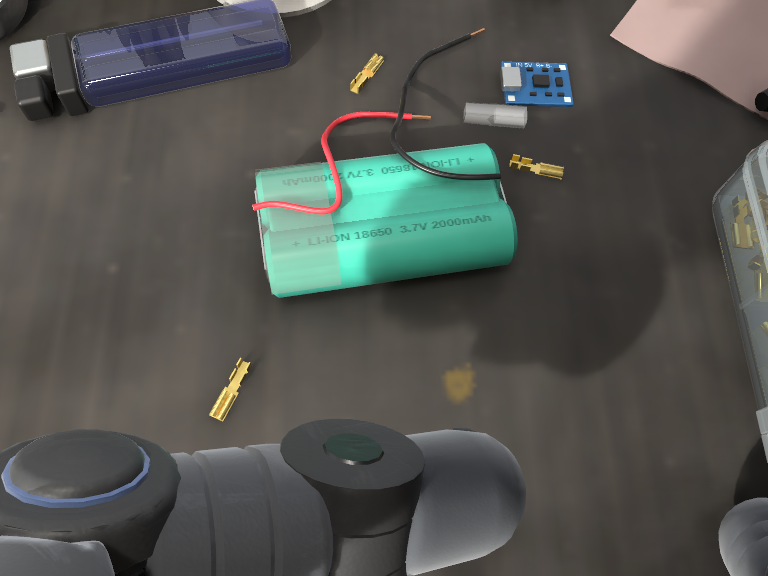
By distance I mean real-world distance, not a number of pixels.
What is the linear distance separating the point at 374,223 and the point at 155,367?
68mm

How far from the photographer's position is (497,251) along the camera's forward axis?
180 millimetres

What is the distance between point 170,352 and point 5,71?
0.11m

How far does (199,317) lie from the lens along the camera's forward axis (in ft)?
0.60

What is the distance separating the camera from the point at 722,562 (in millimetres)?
165

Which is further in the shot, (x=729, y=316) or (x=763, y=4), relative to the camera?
(x=763, y=4)

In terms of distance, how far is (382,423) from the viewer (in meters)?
0.17

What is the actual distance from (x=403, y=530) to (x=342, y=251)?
8.2 centimetres

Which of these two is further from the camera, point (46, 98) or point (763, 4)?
point (763, 4)

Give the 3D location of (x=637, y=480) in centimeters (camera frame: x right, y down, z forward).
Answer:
(6.4, 4.9, 17.1)

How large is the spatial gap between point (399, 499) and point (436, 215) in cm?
9.1

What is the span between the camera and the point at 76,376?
174mm

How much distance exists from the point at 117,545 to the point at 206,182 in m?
0.13

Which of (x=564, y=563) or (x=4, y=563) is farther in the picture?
(x=564, y=563)

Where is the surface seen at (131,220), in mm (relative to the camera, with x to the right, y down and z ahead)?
(-72, -19, 192)

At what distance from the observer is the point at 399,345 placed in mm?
182

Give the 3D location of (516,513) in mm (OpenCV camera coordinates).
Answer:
(23, 40, 120)

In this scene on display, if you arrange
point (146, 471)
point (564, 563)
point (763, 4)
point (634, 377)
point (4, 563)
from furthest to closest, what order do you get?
1. point (763, 4)
2. point (634, 377)
3. point (564, 563)
4. point (146, 471)
5. point (4, 563)

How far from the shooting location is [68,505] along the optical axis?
0.08 meters

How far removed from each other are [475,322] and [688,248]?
0.227 ft

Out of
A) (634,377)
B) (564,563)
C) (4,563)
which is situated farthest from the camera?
(634,377)

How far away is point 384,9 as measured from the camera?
0.756 feet

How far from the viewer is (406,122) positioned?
8.34 inches
